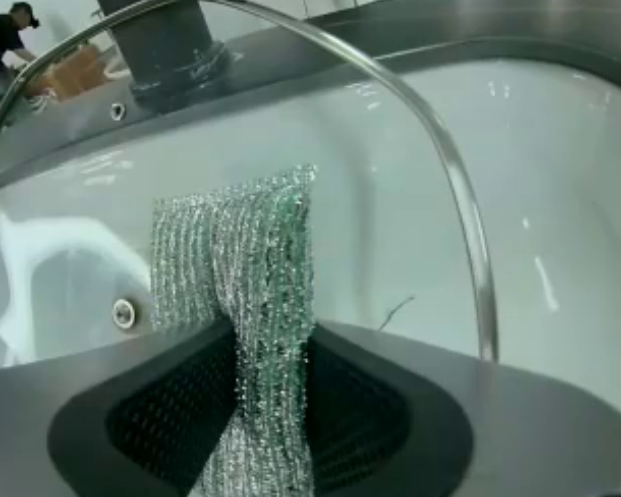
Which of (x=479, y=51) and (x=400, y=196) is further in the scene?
(x=400, y=196)

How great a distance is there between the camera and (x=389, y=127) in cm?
14.5

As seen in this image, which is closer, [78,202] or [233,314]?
[233,314]

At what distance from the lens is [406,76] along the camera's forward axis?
0.433 feet

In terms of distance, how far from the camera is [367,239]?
183 mm

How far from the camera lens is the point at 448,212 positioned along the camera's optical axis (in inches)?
6.66

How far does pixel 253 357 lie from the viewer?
0.11m

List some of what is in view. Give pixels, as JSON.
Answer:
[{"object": "mesh scrubber", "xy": [233, 233]}]

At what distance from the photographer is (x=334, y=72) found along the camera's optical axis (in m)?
0.13

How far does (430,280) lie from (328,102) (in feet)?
0.40

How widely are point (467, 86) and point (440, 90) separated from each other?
0.046 feet

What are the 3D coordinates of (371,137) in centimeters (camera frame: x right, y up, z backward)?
(3.2, 5.5, -14.9)

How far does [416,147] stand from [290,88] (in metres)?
0.07

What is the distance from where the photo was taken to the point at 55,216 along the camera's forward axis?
0.16 meters

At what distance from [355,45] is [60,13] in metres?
3.15

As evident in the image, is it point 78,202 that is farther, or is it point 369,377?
point 78,202

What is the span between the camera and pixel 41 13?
1513 mm

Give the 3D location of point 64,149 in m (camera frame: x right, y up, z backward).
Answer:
(-0.142, 0.050, -0.137)
